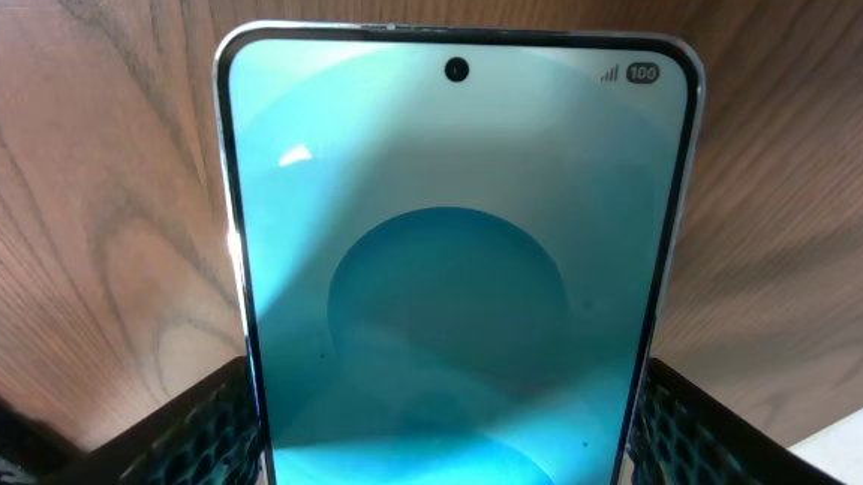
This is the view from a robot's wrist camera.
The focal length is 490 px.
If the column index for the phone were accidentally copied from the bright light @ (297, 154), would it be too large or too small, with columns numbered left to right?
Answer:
too small
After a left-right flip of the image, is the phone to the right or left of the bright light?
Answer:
left
